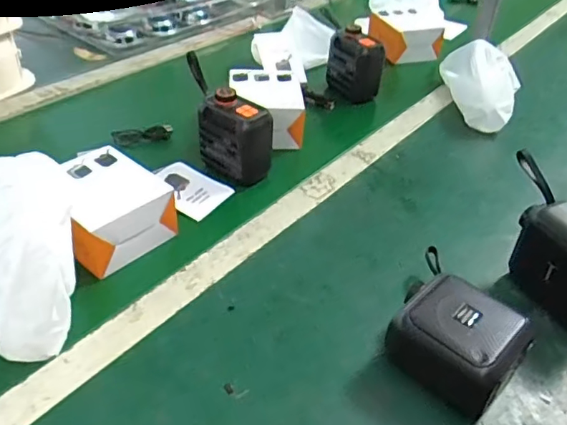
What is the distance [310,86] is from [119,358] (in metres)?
0.582

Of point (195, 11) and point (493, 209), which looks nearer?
point (493, 209)

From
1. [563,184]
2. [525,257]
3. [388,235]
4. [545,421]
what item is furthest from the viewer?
[563,184]

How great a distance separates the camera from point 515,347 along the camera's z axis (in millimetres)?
407

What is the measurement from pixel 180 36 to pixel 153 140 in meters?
0.360

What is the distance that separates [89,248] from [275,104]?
11.93 inches

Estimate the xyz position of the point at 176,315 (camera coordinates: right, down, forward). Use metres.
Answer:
(-0.096, 0.092, 0.475)

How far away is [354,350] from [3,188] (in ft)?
1.016

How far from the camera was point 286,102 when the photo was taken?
2.239 ft

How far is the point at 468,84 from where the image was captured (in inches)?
30.67

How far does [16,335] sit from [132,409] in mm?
103

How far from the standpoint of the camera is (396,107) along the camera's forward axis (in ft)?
3.188

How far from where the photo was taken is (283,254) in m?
0.550

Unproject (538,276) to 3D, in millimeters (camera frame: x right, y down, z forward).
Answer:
(237, 60, 495)

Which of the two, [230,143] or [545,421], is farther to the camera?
[230,143]

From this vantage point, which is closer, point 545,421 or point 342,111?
point 545,421

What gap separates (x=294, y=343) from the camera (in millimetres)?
463

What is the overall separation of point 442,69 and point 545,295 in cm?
48.3

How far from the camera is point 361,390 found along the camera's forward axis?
429mm

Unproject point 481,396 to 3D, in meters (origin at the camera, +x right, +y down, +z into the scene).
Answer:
(0.147, 0.137, 0.394)

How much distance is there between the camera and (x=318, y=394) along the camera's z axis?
16.75 inches

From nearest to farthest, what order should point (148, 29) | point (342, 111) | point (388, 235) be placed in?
point (388, 235), point (342, 111), point (148, 29)

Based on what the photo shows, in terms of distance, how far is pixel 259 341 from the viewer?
46.1cm
